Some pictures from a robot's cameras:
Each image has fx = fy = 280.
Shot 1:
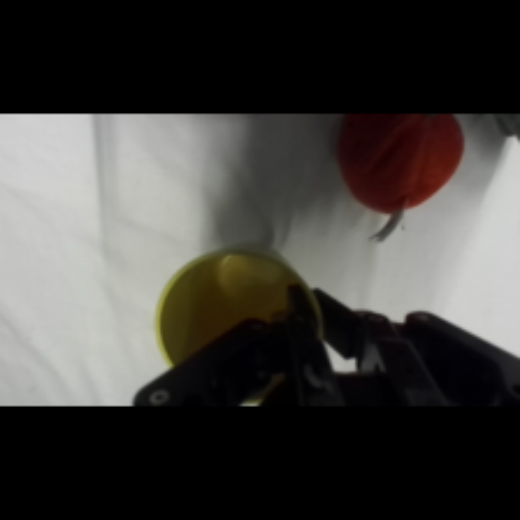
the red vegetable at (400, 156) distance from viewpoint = 17 centimeters
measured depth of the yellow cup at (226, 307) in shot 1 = 20 centimeters
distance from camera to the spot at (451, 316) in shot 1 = 29 centimeters
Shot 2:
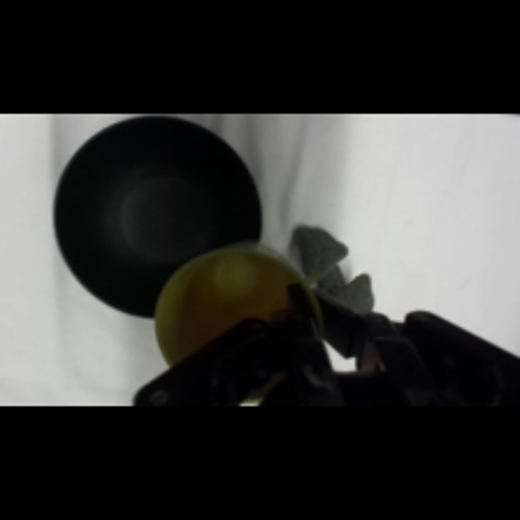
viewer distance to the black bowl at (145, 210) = 29 centimeters
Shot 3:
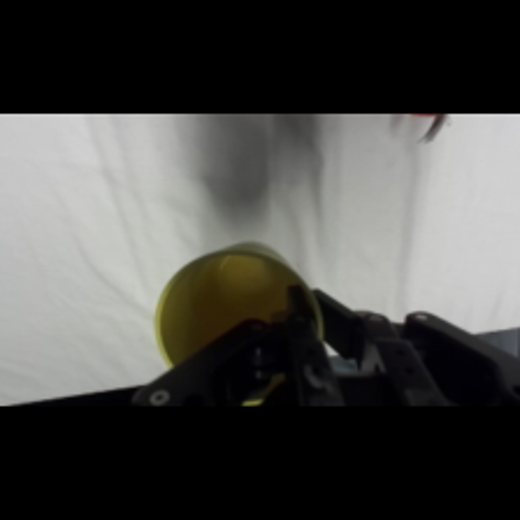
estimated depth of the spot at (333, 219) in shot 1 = 25 centimeters
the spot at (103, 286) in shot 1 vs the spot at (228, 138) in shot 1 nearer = the spot at (228, 138) in shot 1
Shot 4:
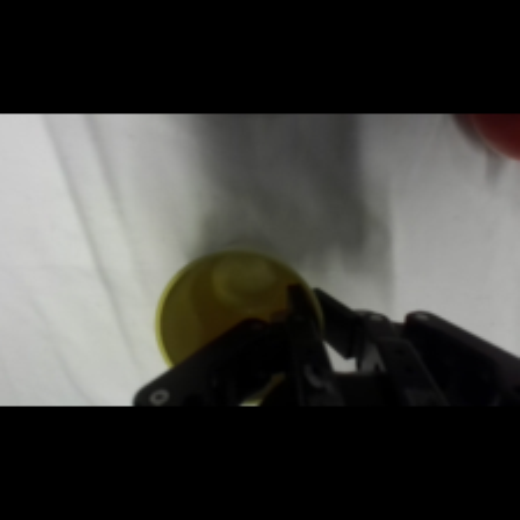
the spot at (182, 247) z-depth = 20 centimeters
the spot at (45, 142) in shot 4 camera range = 18 centimeters
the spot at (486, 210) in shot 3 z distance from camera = 32 centimeters
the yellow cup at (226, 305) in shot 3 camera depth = 19 centimeters
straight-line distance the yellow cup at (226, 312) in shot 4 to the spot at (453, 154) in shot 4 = 18 centimeters
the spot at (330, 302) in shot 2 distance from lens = 14 centimeters
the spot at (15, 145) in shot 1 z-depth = 22 centimeters
